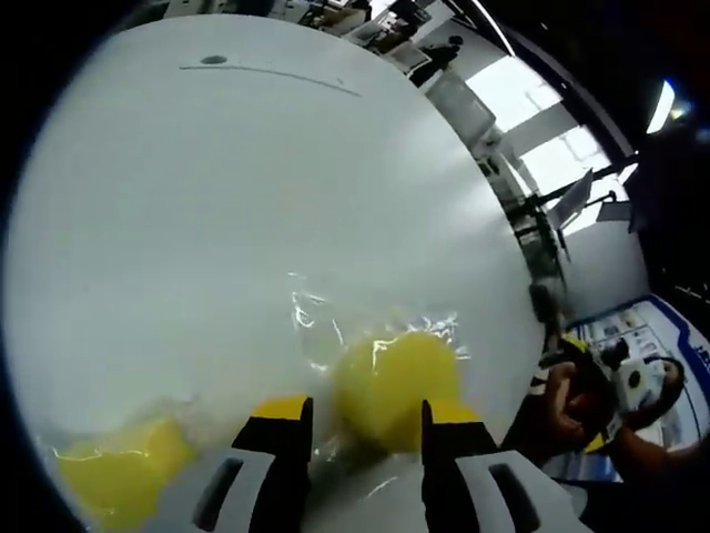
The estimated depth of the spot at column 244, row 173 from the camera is 0.136 metres.
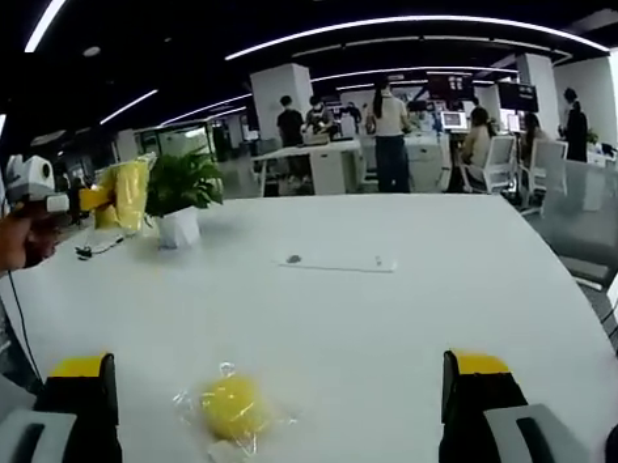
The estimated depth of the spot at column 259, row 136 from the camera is 5.837 metres.
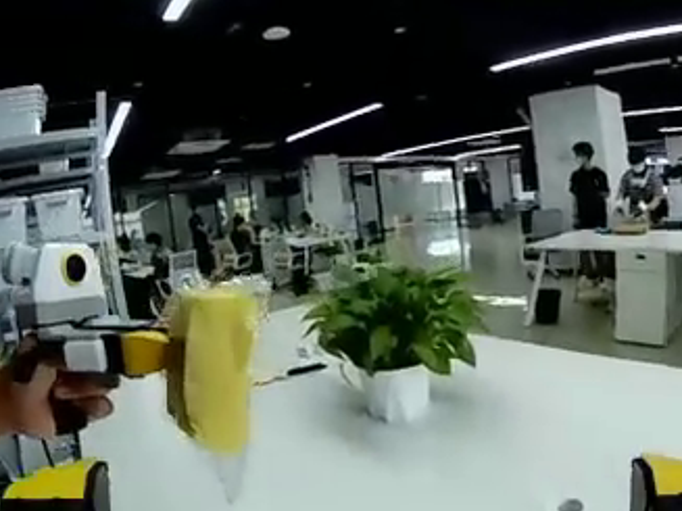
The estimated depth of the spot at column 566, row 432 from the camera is 0.723 metres.
